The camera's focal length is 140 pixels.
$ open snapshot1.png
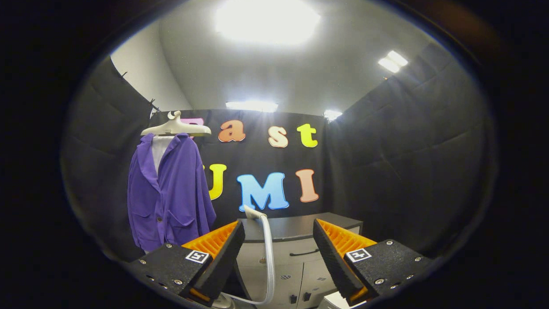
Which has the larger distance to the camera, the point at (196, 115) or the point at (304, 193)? The point at (196, 115).
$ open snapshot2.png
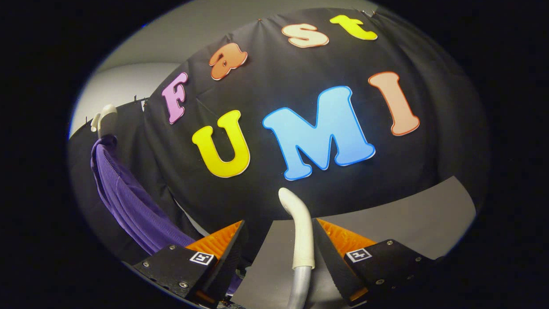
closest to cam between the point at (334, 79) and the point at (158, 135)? The point at (334, 79).
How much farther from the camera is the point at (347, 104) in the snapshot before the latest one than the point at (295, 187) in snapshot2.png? 2.52m.
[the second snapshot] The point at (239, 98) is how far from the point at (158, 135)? 0.70m.
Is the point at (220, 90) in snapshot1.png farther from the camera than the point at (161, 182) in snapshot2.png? Yes.
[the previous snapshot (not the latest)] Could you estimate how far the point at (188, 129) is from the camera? 0.56m.
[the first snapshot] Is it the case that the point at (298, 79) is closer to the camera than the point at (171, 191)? No.
